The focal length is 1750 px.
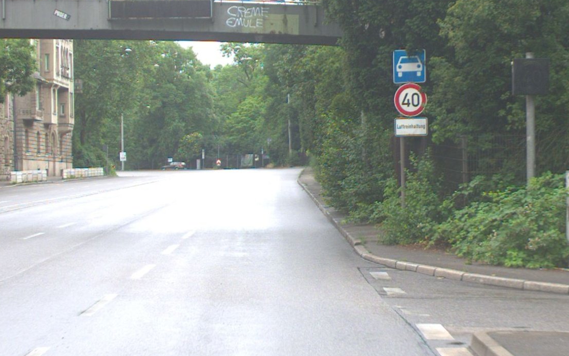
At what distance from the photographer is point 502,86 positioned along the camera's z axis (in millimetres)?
29530

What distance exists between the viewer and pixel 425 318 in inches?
693

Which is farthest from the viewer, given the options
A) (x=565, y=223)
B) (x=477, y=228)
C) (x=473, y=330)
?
(x=477, y=228)

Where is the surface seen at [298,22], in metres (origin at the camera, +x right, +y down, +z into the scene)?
(0.34, -3.77, 42.72)

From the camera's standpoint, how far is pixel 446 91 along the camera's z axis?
103ft

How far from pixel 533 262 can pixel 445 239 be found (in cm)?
504

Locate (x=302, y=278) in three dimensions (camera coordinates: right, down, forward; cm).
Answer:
(25, 135, 2355)

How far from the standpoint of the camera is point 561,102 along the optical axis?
2911 cm

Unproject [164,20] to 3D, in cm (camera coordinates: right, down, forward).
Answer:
(-290, -376, 4229)

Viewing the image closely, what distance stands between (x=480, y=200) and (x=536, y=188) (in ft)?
3.19

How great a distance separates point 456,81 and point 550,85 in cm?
315

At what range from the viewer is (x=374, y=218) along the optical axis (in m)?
37.5

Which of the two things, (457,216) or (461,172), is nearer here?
(457,216)

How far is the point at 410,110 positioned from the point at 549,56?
394 centimetres

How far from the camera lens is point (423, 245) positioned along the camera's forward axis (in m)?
30.1

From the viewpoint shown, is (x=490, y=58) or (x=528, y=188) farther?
(x=490, y=58)

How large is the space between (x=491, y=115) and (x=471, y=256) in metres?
3.76

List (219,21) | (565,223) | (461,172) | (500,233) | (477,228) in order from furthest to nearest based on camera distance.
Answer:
(219,21) → (461,172) → (477,228) → (500,233) → (565,223)

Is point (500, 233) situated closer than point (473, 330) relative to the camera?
No

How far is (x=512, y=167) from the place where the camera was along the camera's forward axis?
32296 mm

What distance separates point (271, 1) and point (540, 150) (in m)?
11.0

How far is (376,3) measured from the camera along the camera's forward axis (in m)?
32.3

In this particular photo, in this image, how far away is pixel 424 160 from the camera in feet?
112
